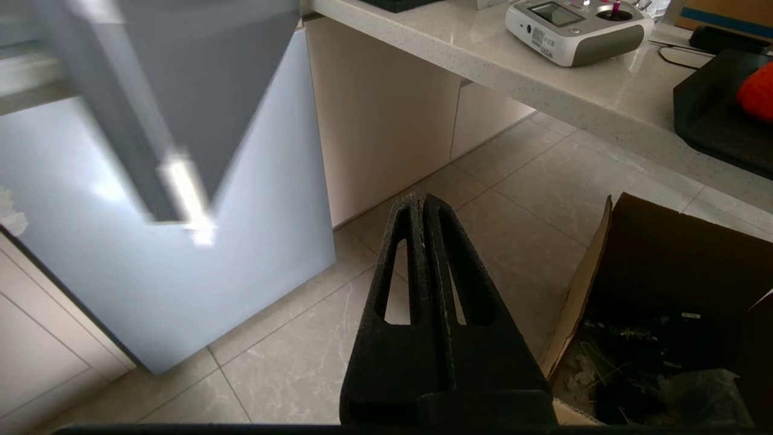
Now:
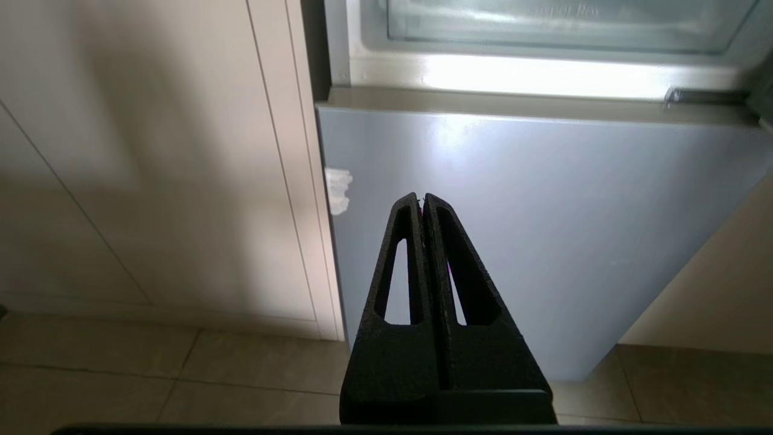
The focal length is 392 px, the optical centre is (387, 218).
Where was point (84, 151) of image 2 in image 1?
out of view
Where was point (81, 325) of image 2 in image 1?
out of view
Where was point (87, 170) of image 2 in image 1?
out of view
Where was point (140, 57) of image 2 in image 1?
out of view
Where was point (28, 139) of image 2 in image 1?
out of view
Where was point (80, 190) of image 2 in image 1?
out of view
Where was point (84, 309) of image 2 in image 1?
out of view
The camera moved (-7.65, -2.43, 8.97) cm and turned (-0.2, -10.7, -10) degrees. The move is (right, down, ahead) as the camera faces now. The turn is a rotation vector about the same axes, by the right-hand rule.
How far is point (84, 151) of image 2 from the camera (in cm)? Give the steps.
Same point in image 1: out of view, so can't triangulate
Estimated depth ≈ 69.6 cm
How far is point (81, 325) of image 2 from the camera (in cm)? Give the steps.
Same point in image 1: out of view, so can't triangulate
Estimated depth ≈ 112.4 cm
